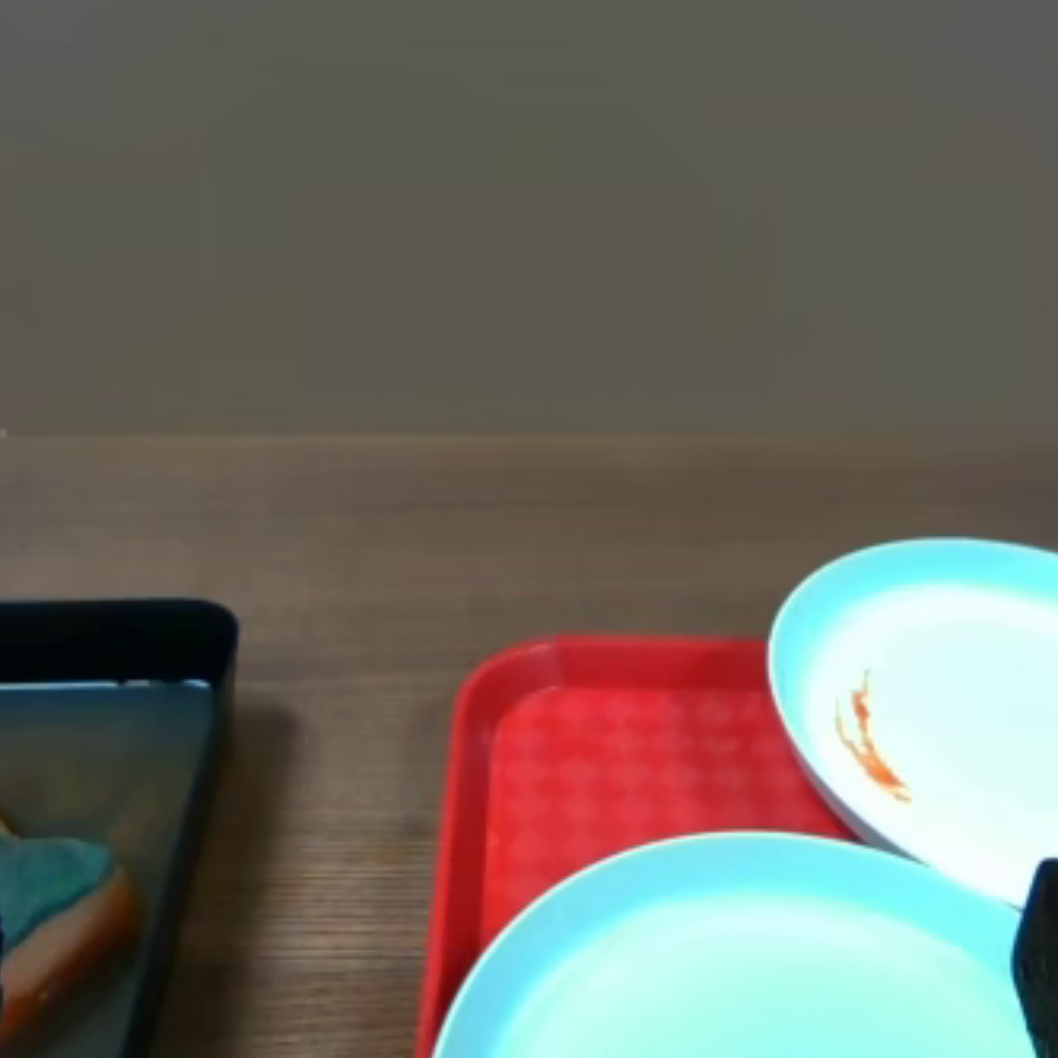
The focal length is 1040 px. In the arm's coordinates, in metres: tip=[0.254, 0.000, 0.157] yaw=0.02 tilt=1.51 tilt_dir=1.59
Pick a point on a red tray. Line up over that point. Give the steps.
Red tray: at (621, 748)
Spot straight below the gripper: below the picture
Offset right in the picture: about 0.044 m
Offset up in the picture: about 0.220 m
Picture right, in the arm's axes = (cos(yaw), sin(yaw)) = (cos(0.02), sin(0.02)) = (1.000, 0.020)
Picture up, in the arm's axes = (-sin(yaw), cos(yaw)) = (-0.020, 1.000)
Move = offset right * picture right + offset up * picture up = 0.044 * (1.000, 0.020) + 0.220 * (-0.020, 1.000) = (0.040, 0.221) m
Goal = tip + move = (0.254, 0.000) + (0.040, 0.221) = (0.294, 0.221) m
Length of the move = sqrt(0.040^2 + 0.221^2) = 0.225 m
Lined up to begin with (within 0.02 m)? 0.225 >= 0.02, so no
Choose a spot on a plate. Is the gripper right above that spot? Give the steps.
Plate: at (1030, 713)
Spot straight below the gripper: below the picture
Offset right in the picture: about 0.198 m
Offset up in the picture: about 0.236 m
Picture right, in the arm's axes = (cos(yaw), sin(yaw)) = (cos(0.02), sin(0.02)) = (1.000, 0.020)
Picture up, in the arm's axes = (-sin(yaw), cos(yaw)) = (-0.020, 1.000)
Move = offset right * picture right + offset up * picture up = 0.198 * (1.000, 0.020) + 0.236 * (-0.020, 1.000) = (0.193, 0.240) m
Goal = tip + move = (0.254, 0.000) + (0.193, 0.240) = (0.447, 0.240) m
Length of the move = sqrt(0.193^2 + 0.240^2) = 0.308 m
Lined up (within 0.02 m)? 0.308 >= 0.02, so no
